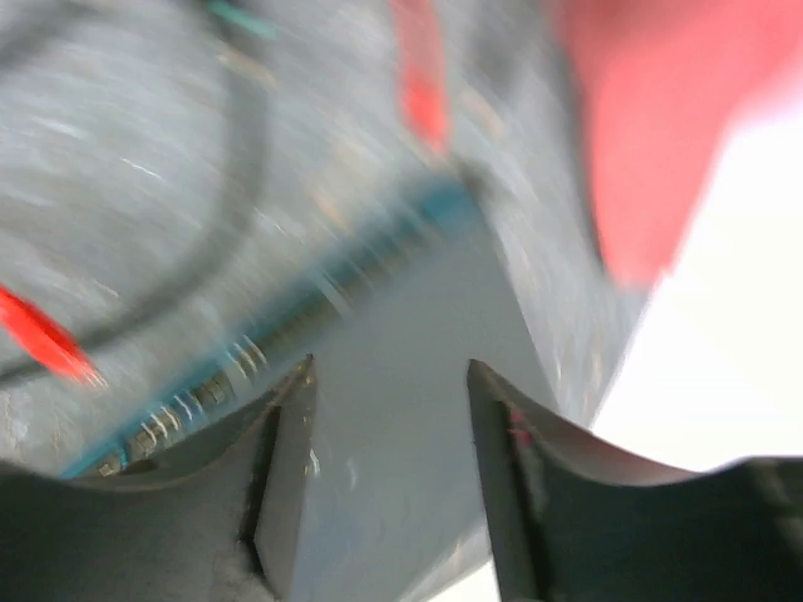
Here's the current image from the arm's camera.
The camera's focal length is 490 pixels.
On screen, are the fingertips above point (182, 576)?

Yes.

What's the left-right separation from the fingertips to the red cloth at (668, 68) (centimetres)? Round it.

Best guess: 18cm right.

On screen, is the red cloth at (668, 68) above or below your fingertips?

The red cloth at (668, 68) appears above the fingertips in the picture.

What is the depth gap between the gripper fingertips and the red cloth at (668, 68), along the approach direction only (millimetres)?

I'd say 249mm.

